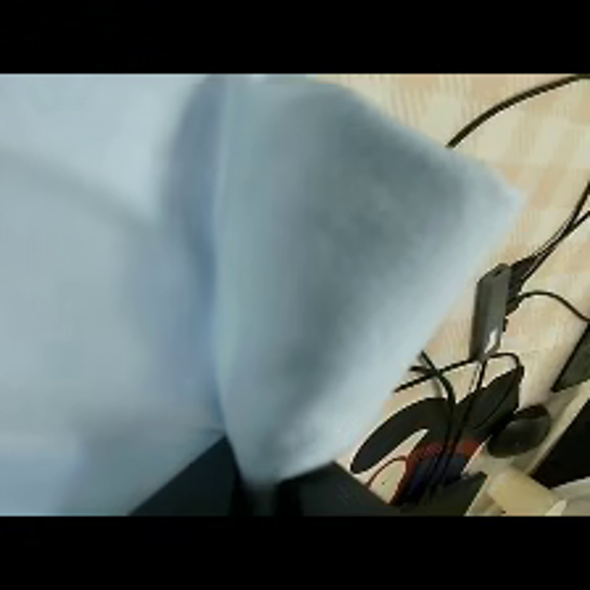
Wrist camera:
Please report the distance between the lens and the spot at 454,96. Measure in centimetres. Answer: 42.0 centimetres
